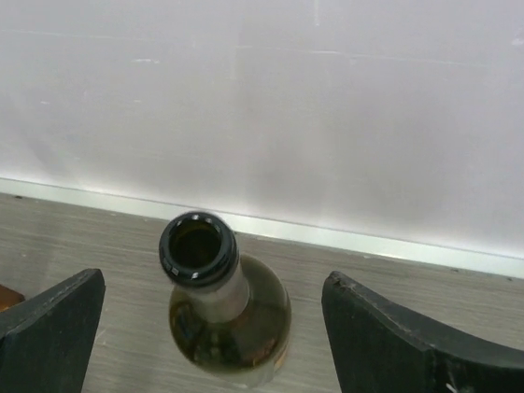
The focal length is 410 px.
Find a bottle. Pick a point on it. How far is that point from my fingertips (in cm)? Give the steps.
Where the fingertips would meet: pixel (209, 278), depth: about 14.9 cm
Bottle: pixel (229, 299), depth: about 17.0 cm
Forward = object depth - fingertip depth = 17.0 - 14.9 = 2.1 cm
Right of the fingertips: about 0.8 cm
Down from the fingertips: about 1.1 cm
Distance = sqrt(forward^2 + right^2 + down^2) = sqrt(2.1^2 + 0.8^2 + 1.1^2) = 2.5 cm
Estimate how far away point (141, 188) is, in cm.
47.2
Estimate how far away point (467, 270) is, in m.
0.411
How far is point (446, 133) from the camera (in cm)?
28.1
